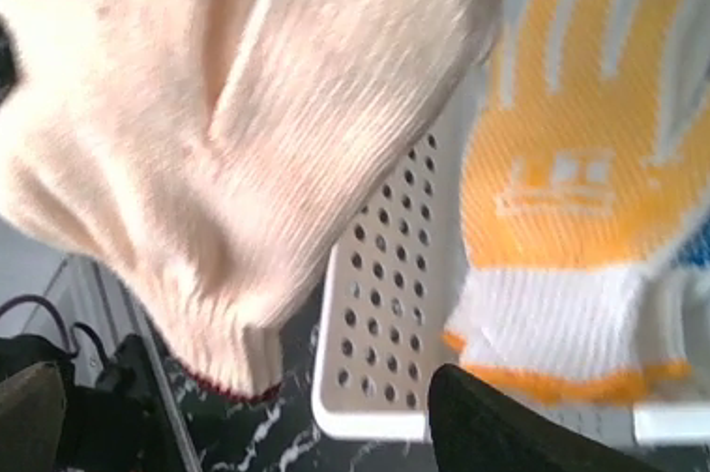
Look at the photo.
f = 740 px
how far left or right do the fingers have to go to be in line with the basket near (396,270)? Roughly 7.4 cm to the right.
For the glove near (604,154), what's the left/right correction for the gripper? That's 14.7 cm to the right.
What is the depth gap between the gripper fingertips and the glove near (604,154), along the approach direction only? About 15.8 cm along the axis.
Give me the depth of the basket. Its depth is about 38.5 cm.
